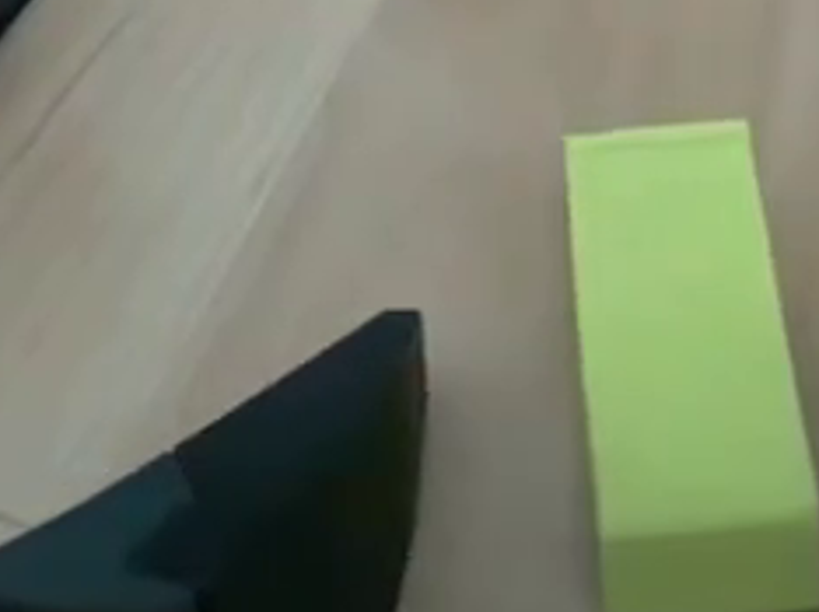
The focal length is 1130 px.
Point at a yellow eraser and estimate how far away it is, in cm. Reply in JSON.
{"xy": [708, 498], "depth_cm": 8.9}
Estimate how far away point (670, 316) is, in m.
0.096
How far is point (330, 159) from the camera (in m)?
0.114
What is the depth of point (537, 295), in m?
0.104
